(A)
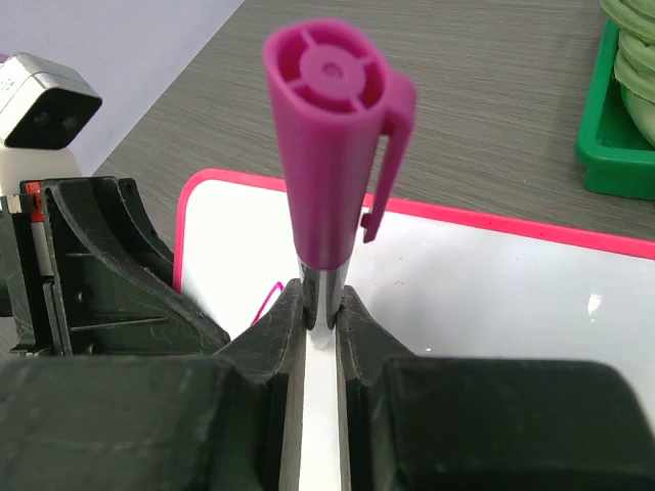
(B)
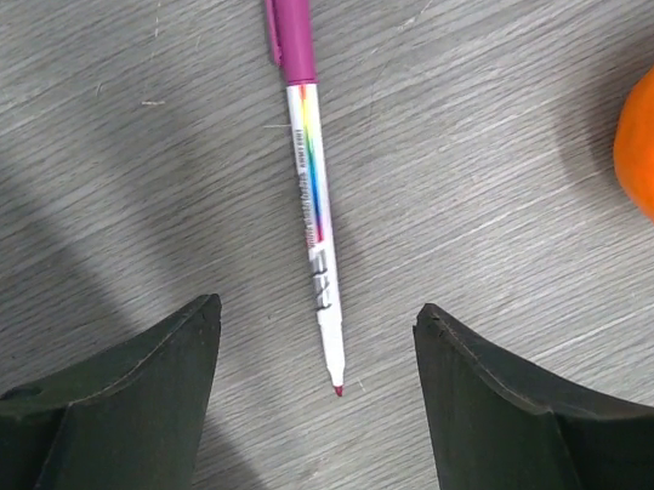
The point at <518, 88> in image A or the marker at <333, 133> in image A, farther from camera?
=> the point at <518, 88> in image A
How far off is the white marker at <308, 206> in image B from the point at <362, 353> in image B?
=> 68 mm
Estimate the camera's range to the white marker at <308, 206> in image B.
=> 180 mm
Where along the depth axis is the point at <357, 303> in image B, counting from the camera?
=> 197 mm
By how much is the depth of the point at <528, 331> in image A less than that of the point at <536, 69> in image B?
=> 32 mm
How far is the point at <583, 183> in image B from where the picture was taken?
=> 192 mm
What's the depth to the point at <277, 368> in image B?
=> 201 mm
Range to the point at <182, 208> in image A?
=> 222 mm
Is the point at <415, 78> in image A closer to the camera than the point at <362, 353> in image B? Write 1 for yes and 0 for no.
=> 0
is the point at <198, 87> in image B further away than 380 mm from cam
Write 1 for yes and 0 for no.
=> 0
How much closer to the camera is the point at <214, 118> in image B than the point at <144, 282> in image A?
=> 35 mm
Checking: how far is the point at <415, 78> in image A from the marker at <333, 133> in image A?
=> 449 mm
